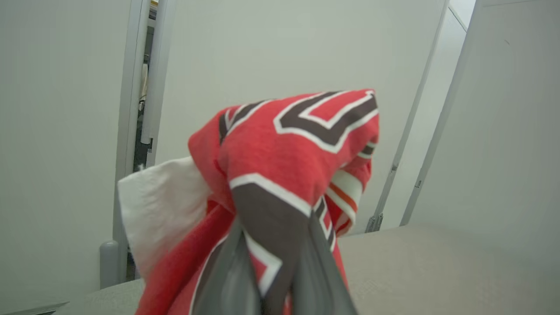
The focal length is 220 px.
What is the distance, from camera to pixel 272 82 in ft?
1.87

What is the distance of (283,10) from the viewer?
1.695 feet

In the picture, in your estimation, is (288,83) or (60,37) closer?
(60,37)

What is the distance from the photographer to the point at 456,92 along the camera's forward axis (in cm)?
77.4

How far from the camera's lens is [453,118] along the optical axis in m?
0.78

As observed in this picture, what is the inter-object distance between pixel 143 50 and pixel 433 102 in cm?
113.8

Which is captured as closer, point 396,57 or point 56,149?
point 56,149

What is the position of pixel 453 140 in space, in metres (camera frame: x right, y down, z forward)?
(0.657, -0.060, 0.776)

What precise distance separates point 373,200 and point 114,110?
97.0 cm

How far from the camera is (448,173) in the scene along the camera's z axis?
2.568ft

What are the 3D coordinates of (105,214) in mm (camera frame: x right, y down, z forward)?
(-392, 132, 476)

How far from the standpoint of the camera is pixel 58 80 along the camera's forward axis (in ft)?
1.20

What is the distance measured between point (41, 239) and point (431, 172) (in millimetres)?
1191

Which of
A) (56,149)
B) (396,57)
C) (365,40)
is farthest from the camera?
(396,57)

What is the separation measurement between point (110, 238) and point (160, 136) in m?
0.28

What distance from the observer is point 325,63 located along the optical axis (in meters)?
0.63

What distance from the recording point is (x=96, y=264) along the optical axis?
496mm

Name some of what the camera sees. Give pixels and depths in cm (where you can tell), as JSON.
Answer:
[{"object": "red jersey", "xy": [285, 148]}, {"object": "seat", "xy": [437, 267], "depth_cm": 48.1}]
